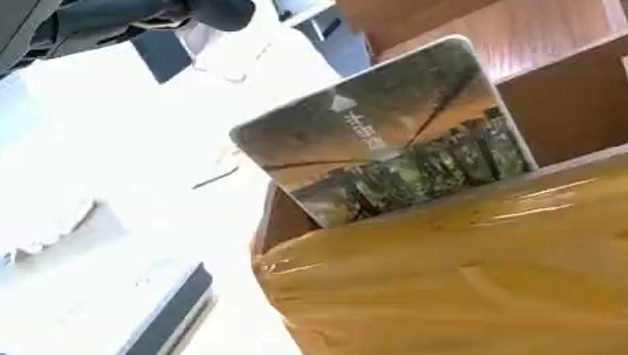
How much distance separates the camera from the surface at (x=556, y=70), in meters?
0.136m.

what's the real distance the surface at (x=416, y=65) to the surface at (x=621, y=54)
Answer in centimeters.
5.3cm.

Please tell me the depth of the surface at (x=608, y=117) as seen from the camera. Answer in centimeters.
13.7cm.

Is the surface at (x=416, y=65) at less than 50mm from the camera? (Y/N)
N.

